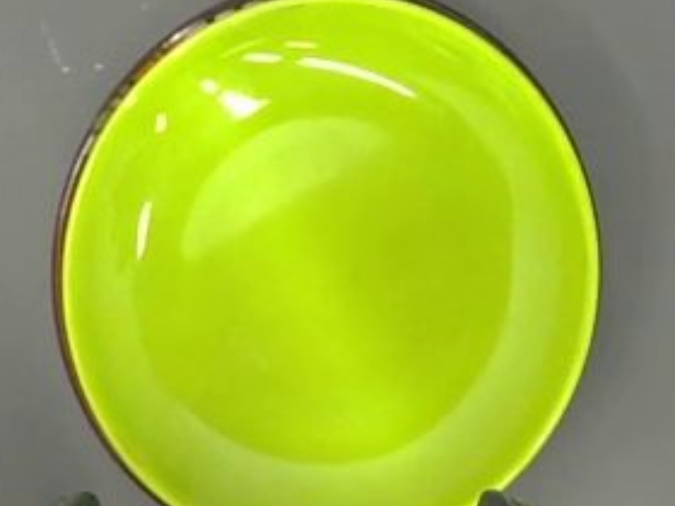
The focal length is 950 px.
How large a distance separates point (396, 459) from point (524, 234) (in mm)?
70

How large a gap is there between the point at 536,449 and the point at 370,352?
0.05 meters

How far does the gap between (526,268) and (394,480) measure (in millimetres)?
68

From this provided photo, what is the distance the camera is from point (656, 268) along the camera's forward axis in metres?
0.26

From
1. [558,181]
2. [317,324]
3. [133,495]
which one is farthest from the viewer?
[133,495]

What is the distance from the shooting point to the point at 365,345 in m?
0.27

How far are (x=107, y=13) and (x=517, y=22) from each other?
129mm

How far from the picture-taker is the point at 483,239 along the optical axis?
26.0 cm

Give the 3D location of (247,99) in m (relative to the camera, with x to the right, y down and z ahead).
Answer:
(-0.026, -0.043, 0.278)

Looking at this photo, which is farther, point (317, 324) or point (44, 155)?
point (44, 155)

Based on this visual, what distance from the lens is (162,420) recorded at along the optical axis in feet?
0.89

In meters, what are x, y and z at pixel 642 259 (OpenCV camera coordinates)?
(0.081, 0.002, 0.257)

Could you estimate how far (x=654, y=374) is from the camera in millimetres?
253

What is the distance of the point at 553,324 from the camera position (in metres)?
0.25

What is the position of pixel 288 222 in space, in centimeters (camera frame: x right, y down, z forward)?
(-1.4, -0.8, 27.7)

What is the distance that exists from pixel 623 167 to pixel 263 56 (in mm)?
103

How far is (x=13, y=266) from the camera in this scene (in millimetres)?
314

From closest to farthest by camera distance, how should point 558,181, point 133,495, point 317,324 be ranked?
point 558,181
point 317,324
point 133,495

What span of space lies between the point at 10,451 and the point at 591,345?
191mm

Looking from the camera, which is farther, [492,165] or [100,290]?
[100,290]

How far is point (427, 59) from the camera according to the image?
261 millimetres

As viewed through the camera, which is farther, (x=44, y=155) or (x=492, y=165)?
(x=44, y=155)

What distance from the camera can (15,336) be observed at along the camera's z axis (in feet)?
1.02
